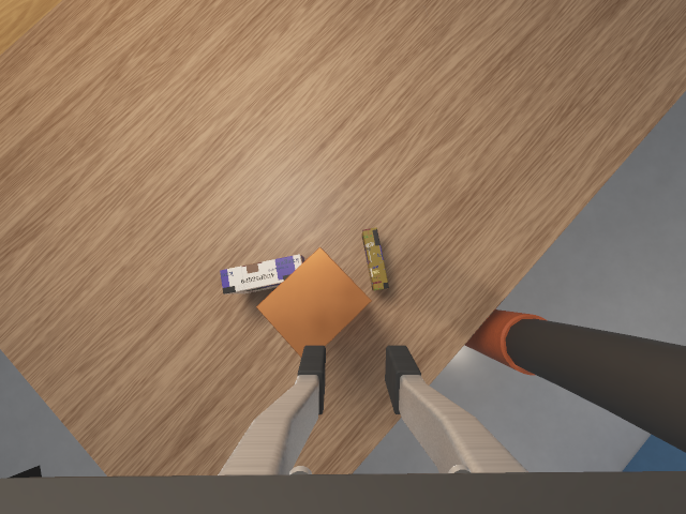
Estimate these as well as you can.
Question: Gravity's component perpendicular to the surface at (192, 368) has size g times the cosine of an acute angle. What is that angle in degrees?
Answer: 0

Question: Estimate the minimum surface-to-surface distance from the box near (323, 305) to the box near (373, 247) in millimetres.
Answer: 17

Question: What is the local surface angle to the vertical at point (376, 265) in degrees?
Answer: 89

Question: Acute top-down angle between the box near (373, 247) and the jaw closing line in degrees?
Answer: 79

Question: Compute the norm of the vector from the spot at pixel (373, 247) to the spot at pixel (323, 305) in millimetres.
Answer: 175

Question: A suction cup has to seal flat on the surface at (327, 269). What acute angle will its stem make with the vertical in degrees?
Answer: 0

